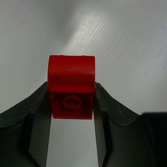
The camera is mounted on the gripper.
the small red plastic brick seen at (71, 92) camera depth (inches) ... 4.7
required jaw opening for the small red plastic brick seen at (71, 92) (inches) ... 1.2
